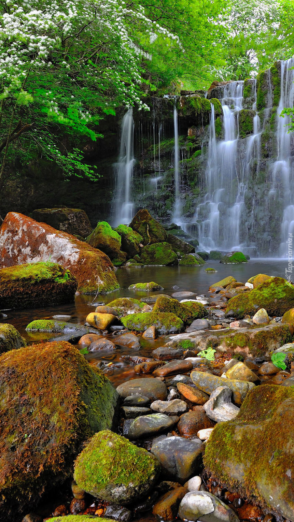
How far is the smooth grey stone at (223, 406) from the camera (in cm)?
228.6
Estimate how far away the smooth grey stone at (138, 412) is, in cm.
236.5
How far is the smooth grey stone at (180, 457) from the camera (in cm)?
177.3
